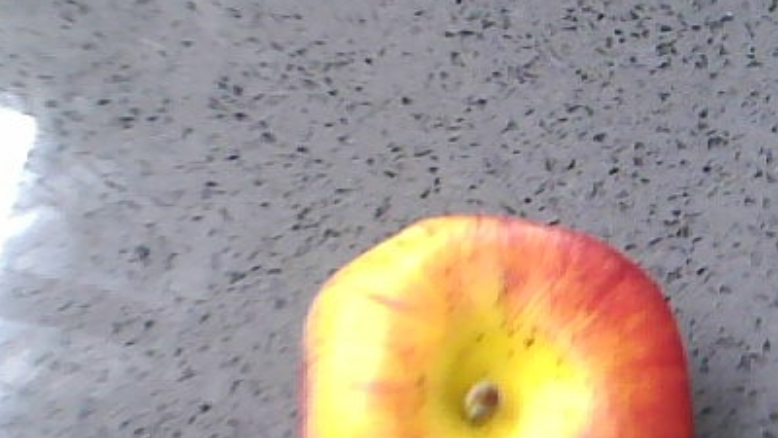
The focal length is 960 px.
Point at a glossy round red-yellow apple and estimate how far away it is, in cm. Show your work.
Position in the image: (496, 437)
Endpoints: (303, 402), (692, 419)
Size in the image = √((692 - 303)² + (419 - 402)²) = 389 px
Real size ≈ 6.2 cm
Distance = focal length · real size / size in the image = 960 · 6.2 / 389 = 15.3 cm
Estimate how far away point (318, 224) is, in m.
0.22
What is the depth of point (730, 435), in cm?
21.3
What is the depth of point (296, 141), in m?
0.23
